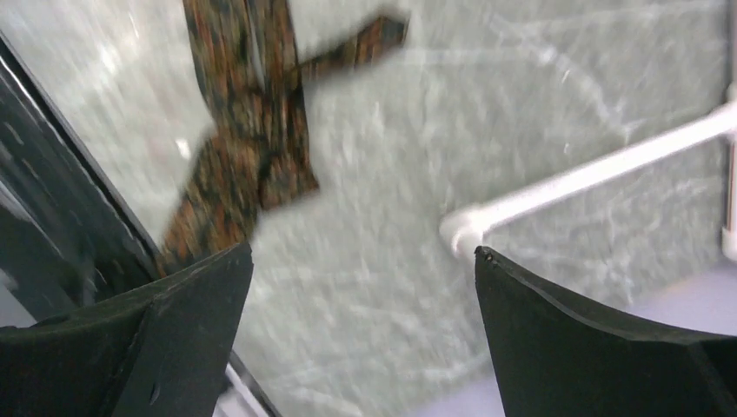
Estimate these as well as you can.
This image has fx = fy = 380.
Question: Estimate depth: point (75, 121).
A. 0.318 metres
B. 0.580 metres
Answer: A. 0.318 metres

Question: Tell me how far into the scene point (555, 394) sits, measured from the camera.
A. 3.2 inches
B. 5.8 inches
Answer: A. 3.2 inches

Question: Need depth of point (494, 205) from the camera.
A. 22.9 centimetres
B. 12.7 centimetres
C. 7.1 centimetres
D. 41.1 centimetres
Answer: D. 41.1 centimetres

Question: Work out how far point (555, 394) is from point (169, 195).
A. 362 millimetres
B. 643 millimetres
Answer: A. 362 millimetres

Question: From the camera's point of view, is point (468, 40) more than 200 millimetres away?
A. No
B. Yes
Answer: B. Yes

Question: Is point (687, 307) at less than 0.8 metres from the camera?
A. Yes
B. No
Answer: A. Yes

